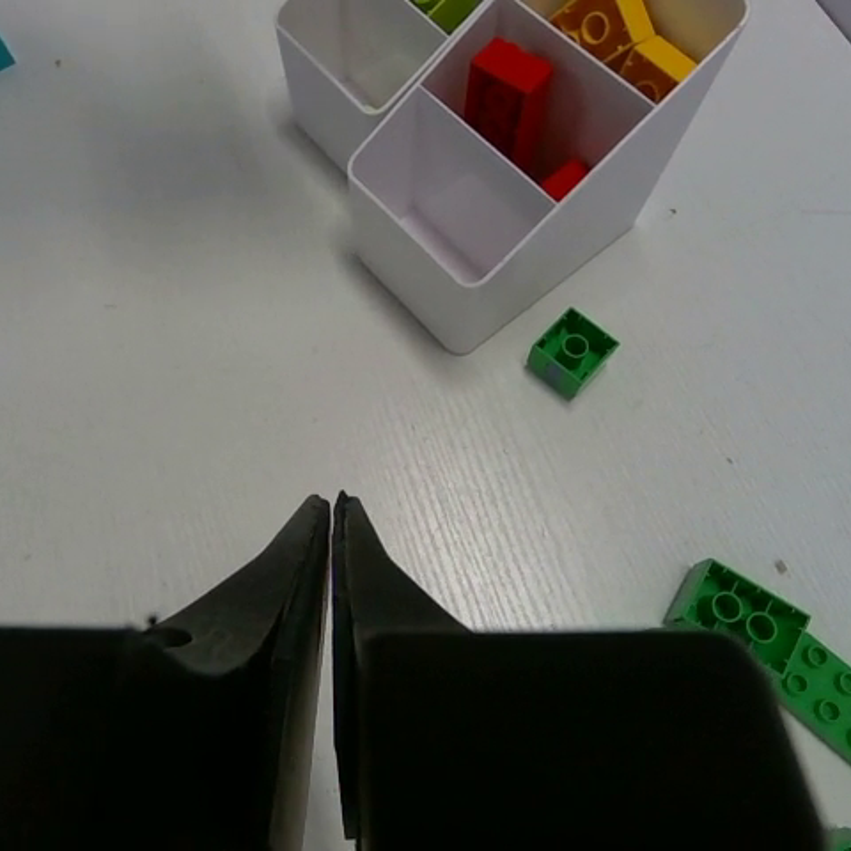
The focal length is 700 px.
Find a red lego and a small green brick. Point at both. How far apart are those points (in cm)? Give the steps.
Red lego: pixel (509, 80), depth ≈ 30.1 cm
Small green brick: pixel (568, 355), depth ≈ 35.0 cm
Difference across the image ≈ 12.1 cm
Depth difference = 35.0 − 30.1 = 4.9 cm
Total distance = √(difference across the image² + depth difference²) = √(12.1² + 4.9²) = 13.1 cm
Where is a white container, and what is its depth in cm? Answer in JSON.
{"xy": [458, 231], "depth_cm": 38.0}
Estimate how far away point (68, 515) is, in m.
0.354
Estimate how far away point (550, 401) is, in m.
0.365
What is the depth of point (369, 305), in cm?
38.9
